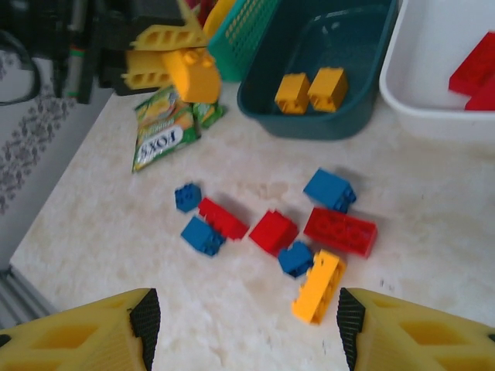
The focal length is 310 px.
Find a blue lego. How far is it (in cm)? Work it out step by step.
Location: (330, 191)
Edge pixels: (310, 181), (352, 202)
Size in pixels = sqrt((352 - 310)**2 + (202 - 181)**2) = 47 px
True size ~ 4.9 cm
Distance = focal length * true size / size in pixels = 310 * 4.9 / 47 = 32.3 cm
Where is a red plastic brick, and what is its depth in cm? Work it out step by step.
Location: (332, 228)
Edge pixels: (307, 221), (374, 242)
Size in pixels = sqrt((374 - 307)**2 + (242 - 221)**2) = 70 px
True size ~ 6.6 cm
Distance = focal length * true size / size in pixels = 310 * 6.6 / 70 = 29.2 cm
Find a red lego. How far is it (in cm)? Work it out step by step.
Location: (275, 231)
Edge pixels: (262, 248), (286, 218)
Size in pixels = sqrt((286 - 262)**2 + (248 - 218)**2) = 38 px
True size ~ 4.0 cm
Distance = focal length * true size / size in pixels = 310 * 4.0 / 38 = 32.6 cm
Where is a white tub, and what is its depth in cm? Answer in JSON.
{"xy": [437, 32], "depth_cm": 35.3}
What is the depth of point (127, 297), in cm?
8.2
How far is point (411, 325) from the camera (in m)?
0.069
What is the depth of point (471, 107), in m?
0.273
